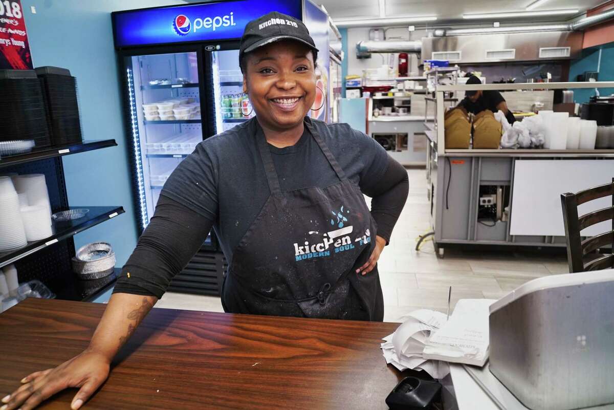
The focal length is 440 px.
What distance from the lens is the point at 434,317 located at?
1.13 m

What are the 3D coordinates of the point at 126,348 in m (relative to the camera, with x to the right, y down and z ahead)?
(-0.50, 0.39, 1.20)

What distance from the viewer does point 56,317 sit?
1406mm

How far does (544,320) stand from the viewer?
67cm

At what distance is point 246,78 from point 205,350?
2.99ft

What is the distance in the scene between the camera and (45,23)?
2971mm

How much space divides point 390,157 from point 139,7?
3455 millimetres

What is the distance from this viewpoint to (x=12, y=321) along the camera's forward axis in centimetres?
139

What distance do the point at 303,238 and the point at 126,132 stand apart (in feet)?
9.92

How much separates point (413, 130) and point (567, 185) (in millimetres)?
5243

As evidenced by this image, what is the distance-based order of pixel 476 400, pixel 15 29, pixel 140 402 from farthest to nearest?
1. pixel 15 29
2. pixel 140 402
3. pixel 476 400

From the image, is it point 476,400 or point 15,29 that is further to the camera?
point 15,29

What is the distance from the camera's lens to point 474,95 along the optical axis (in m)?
5.48

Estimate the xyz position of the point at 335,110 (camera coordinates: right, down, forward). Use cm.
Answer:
(38, -126, 582)

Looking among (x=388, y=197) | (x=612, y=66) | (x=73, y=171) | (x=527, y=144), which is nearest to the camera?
(x=388, y=197)

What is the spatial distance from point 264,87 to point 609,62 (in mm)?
12213

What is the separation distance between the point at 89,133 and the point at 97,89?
375 mm

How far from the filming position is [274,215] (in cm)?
141

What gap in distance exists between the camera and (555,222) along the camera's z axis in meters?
4.13

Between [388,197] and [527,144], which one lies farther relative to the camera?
[527,144]

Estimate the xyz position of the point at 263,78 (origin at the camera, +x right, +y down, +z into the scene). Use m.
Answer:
(-0.15, -0.42, 1.46)

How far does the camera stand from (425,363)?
1.04 m

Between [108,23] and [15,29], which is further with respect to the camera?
[108,23]
